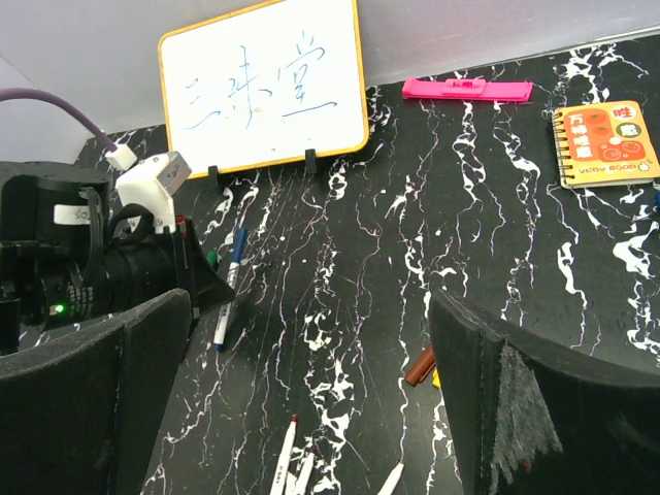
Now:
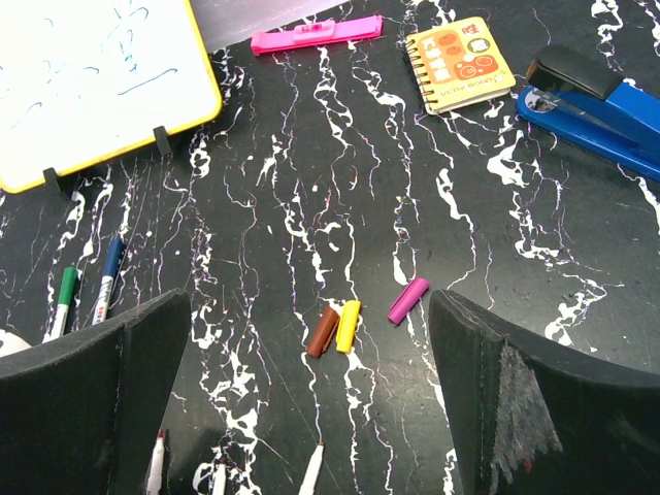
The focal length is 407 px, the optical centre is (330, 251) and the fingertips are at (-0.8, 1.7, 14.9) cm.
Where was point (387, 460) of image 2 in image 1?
out of view
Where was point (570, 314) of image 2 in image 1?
out of view
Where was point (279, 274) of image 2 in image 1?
[392, 303]
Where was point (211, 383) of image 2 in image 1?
[314, 381]
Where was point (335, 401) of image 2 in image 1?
[422, 429]
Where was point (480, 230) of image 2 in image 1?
[593, 309]
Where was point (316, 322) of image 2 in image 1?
[417, 354]
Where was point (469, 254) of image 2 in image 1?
[577, 329]
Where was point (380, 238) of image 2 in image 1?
[491, 293]
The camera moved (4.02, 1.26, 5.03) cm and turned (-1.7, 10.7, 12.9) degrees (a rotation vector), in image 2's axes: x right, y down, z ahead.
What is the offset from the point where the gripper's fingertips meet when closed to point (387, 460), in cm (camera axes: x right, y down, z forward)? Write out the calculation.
Same point in image 1: out of view, so can't triangulate
Estimated depth ≈ 28.6 cm
Right of the camera = (x − centre x) × depth ÷ focal length = (387 − 330) × 28.6 ÷ 407 = 4.0 cm
Down from the camera = (y − centre y) × depth ÷ focal length = (460 − 251) × 28.6 ÷ 407 = 14.7 cm
From the fingertips = (right, down, depth) − fingertips = (4.0, 14.7, 28.6) − (-0.8, 1.7, 14.9) = (4.8, 13.0, 13.7) cm
Would closing now pinch that exact spot? no
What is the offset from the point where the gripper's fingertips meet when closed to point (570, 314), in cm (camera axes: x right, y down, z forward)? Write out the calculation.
Same point in image 1: out of view, so can't triangulate
Estimated depth ≈ 29.0 cm
Right of the camera ≈ 17.3 cm
Down from the camera ≈ 4.5 cm
From the fingertips = (right, down, depth) − fingertips = (17.3, 4.5, 29.0) − (-0.8, 1.7, 14.9) = (18.1, 2.8, 14.1) cm
Would closing now pinch that exact spot? no
